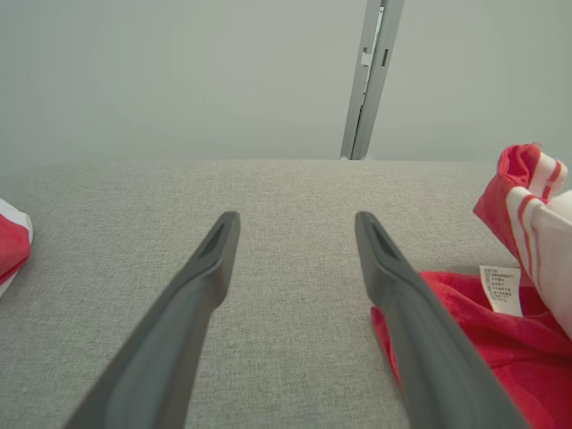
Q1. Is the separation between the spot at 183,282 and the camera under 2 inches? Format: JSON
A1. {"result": false}

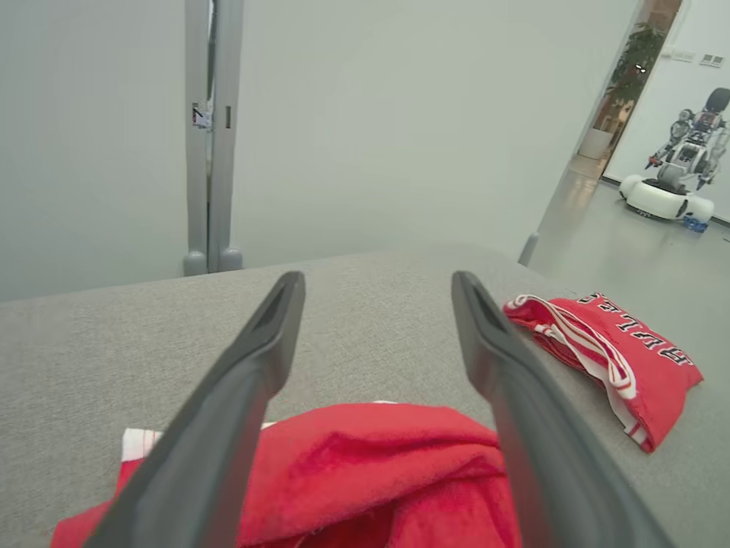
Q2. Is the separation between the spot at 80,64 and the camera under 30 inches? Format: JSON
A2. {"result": true}

